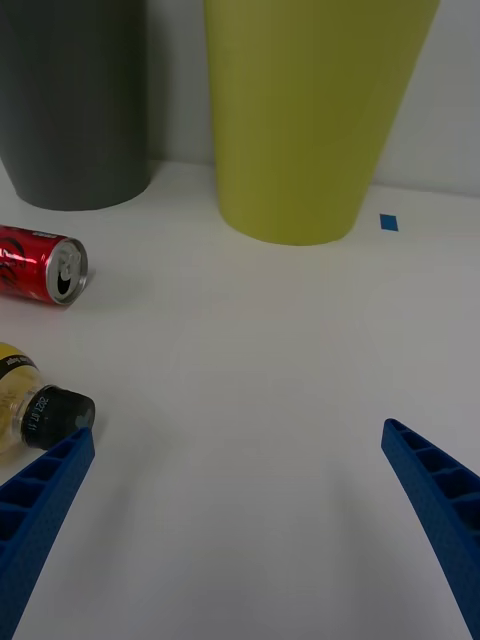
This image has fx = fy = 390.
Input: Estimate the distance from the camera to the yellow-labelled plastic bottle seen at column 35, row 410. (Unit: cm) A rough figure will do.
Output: 19 cm
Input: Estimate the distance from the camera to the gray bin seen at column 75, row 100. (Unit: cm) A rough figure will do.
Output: 36 cm
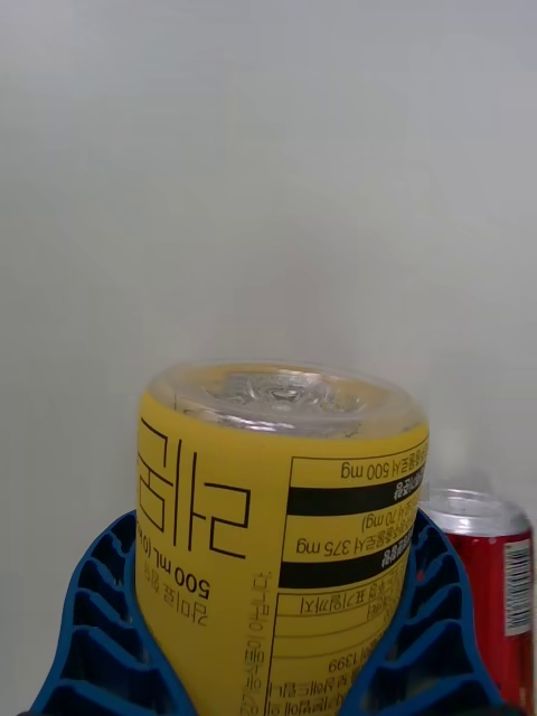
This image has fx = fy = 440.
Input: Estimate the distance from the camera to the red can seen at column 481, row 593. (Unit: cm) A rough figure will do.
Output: 15 cm
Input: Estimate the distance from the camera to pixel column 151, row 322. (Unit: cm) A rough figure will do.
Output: 18 cm
